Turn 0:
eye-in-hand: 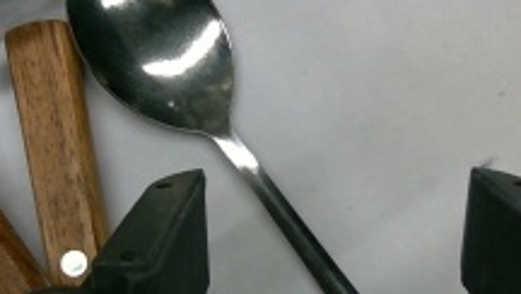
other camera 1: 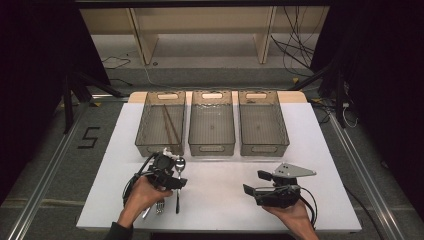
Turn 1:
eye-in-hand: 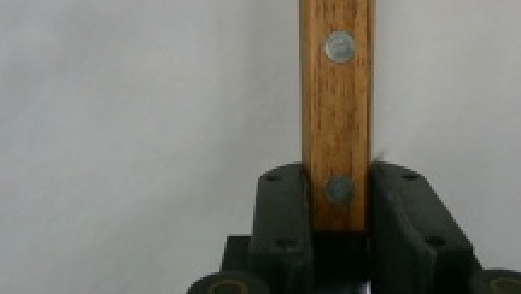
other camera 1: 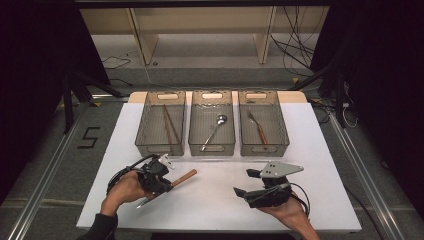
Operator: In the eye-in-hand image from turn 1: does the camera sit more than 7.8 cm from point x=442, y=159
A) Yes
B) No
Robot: A
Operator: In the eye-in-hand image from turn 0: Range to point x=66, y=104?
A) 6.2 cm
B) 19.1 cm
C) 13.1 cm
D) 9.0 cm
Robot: C
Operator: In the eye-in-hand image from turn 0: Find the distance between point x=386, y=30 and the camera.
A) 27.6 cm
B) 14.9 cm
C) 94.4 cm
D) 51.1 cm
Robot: B
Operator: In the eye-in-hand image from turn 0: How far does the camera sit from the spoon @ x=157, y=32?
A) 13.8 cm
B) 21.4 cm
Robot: A
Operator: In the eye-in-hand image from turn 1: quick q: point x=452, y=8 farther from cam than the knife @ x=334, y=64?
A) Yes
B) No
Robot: A
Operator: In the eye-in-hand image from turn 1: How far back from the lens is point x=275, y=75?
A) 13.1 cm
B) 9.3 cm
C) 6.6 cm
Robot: A
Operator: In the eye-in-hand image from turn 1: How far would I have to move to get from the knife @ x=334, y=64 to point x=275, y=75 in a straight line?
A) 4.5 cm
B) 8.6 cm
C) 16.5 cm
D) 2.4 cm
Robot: A
